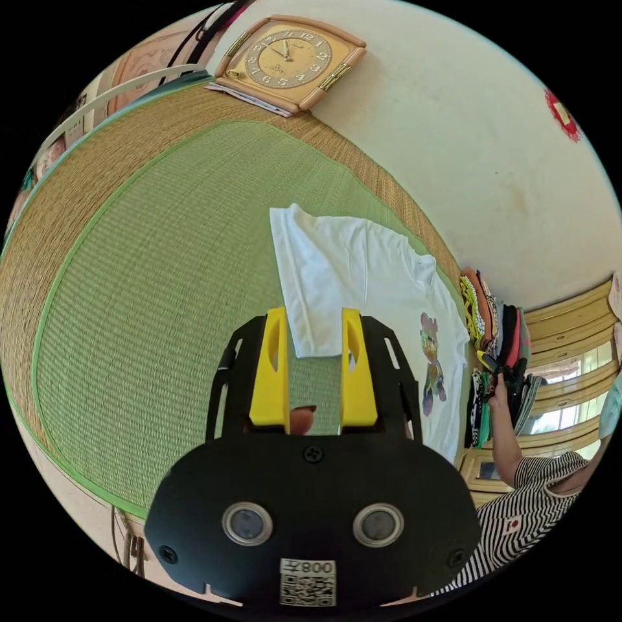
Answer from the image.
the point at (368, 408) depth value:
65 millimetres
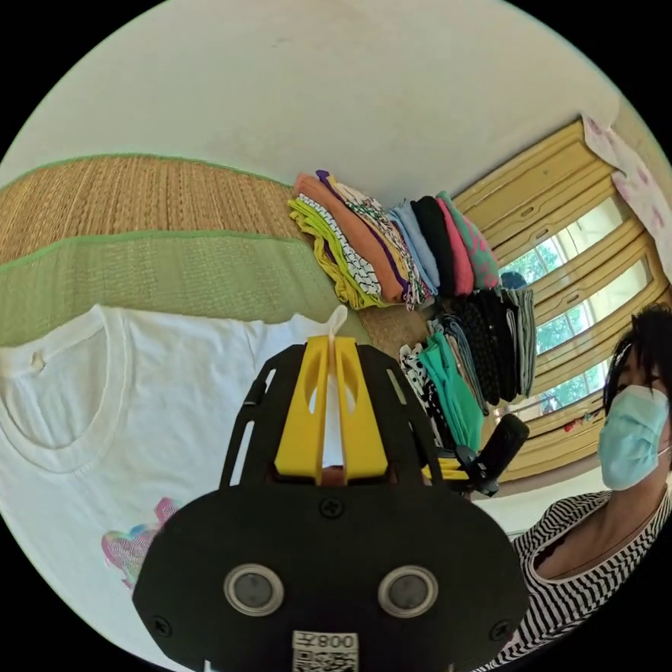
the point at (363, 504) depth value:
46 millimetres
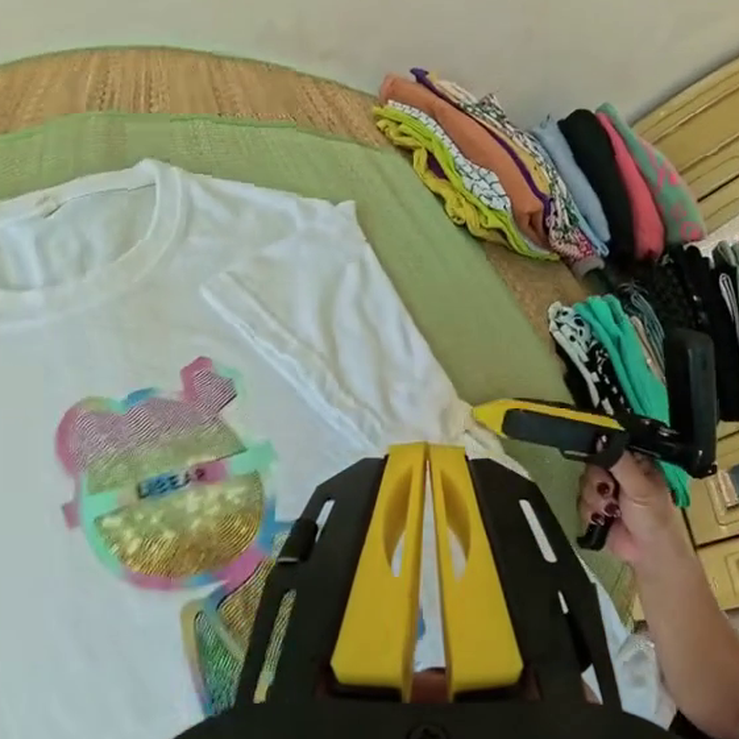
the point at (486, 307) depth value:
559 millimetres
